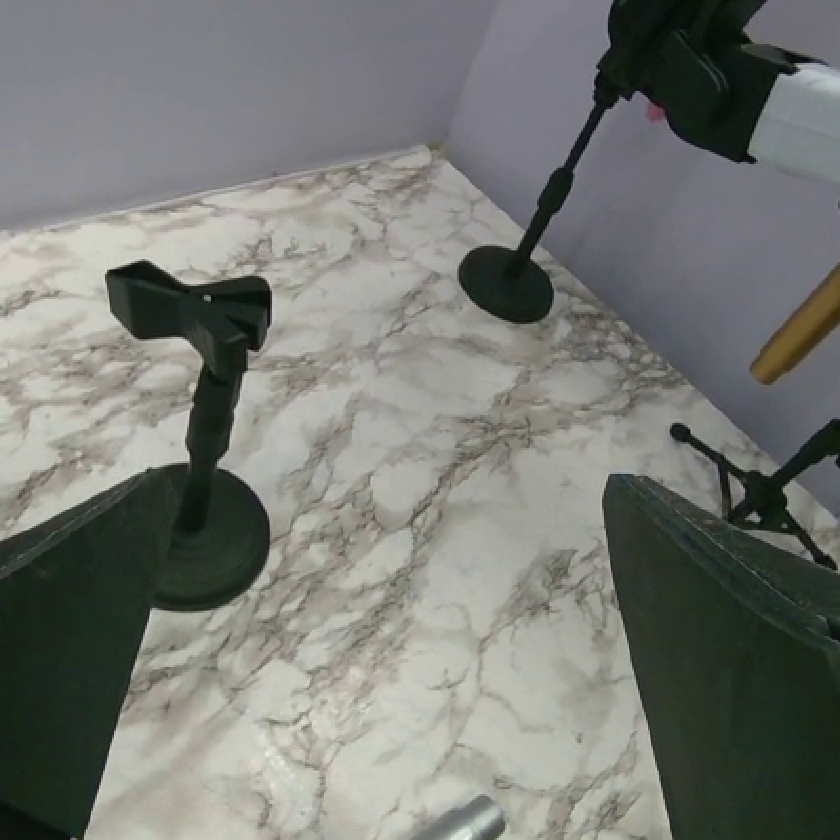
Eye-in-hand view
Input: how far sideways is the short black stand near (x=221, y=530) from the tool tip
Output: Left 131 millimetres
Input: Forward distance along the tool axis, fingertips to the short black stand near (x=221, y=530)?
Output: 176 millimetres
